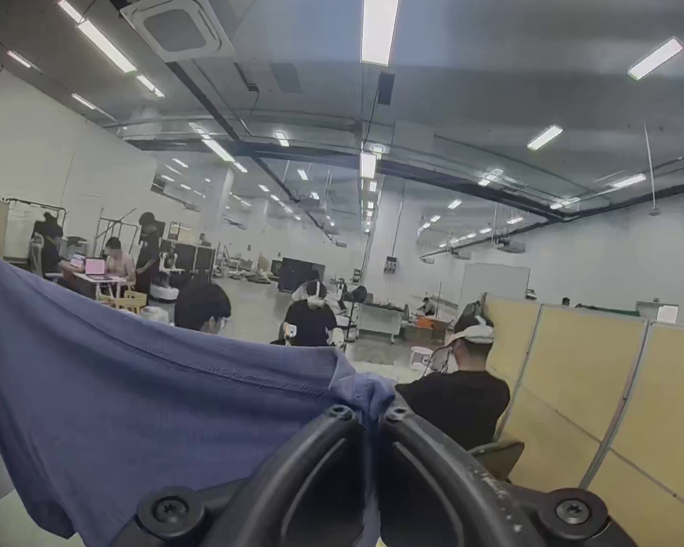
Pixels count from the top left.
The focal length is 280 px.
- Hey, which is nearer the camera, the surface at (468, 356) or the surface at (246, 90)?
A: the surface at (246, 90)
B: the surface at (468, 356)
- B
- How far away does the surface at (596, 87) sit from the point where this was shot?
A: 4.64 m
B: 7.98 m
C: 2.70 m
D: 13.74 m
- C
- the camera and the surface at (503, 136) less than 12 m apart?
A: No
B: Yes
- B
